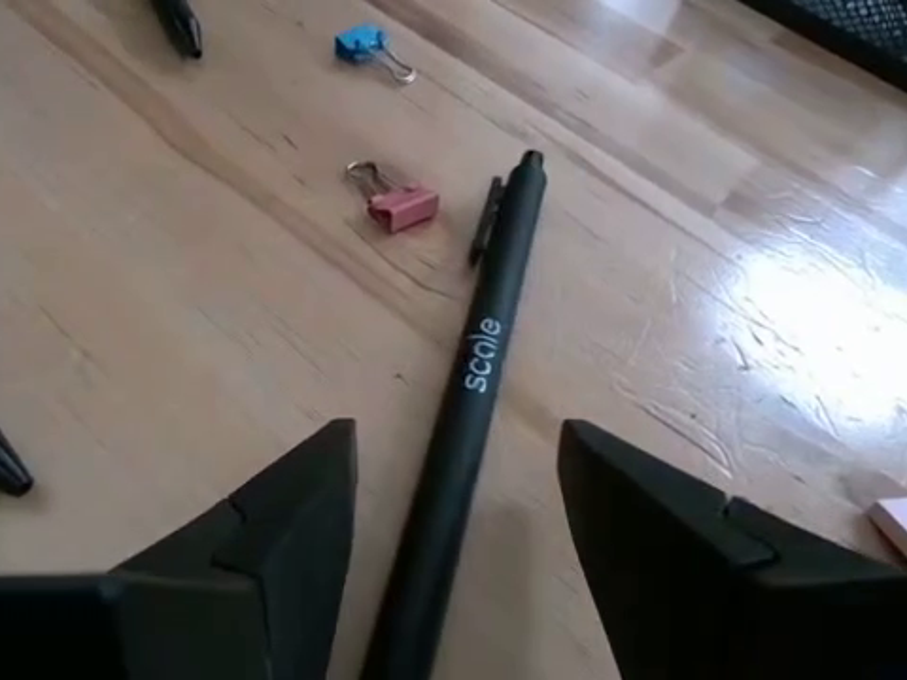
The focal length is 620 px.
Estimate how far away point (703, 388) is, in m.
0.135
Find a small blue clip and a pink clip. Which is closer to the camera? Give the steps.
Small blue clip: pixel (361, 44), depth ≈ 18.5 cm
Pink clip: pixel (403, 208), depth ≈ 14.4 cm
Compare the depths: 14.4 < 18.5
Closer to the camera: pink clip
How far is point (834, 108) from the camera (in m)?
0.223
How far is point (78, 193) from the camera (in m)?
0.137
